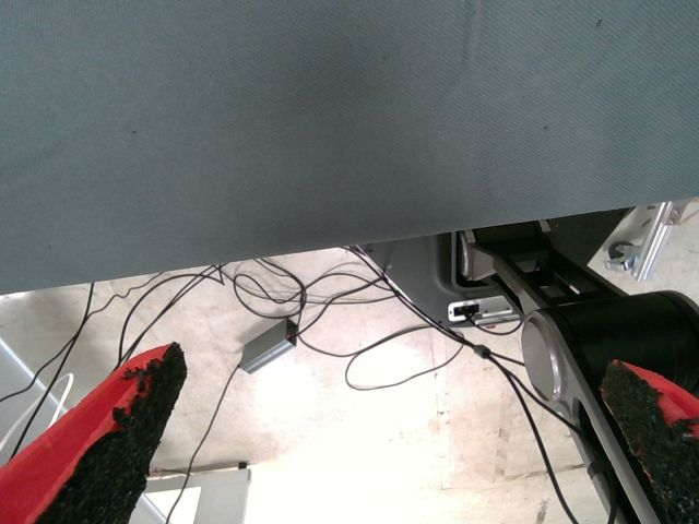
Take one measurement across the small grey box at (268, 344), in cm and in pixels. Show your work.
Real size ~ 22.4 cm
Opposite edges: (239, 363), (296, 328)
Size in the image = sqrt((296 - 239)**2 + (363 - 328)**2) = 67 px
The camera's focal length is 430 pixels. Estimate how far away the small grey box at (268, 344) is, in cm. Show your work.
Distance = focal length * real size / size in the image = 430 * 22.4 / 67 = 143.8 cm
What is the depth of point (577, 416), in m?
0.446
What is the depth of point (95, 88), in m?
0.148
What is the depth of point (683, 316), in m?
0.465
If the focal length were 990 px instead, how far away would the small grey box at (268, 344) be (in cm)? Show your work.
Distance = focal length * real size / size in the image = 990 * 22.4 / 67 = 331.0 cm
